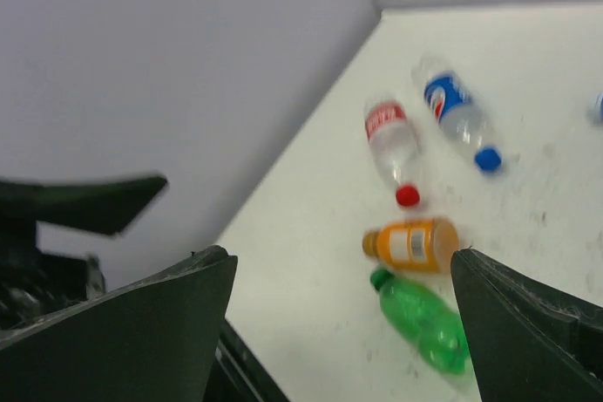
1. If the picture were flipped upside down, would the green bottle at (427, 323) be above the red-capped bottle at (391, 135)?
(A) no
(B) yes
B
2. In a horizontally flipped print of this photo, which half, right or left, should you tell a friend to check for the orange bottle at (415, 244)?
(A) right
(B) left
B
